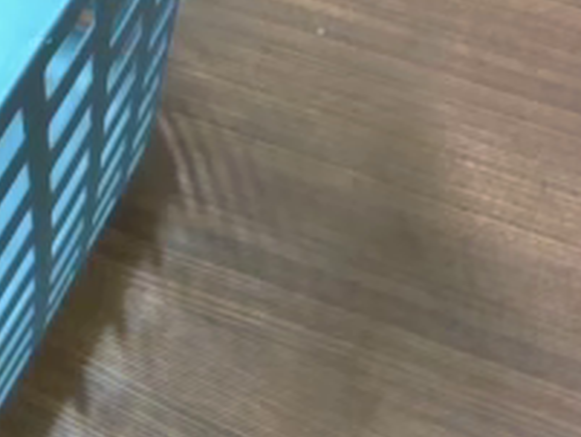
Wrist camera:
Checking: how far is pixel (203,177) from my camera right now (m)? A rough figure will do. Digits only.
0.45
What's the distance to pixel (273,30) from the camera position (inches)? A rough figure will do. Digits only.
20
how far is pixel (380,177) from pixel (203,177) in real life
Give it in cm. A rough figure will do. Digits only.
8
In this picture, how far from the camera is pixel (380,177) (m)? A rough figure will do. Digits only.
0.46
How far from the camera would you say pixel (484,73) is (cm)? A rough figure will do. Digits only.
50
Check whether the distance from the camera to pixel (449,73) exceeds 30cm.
Yes.
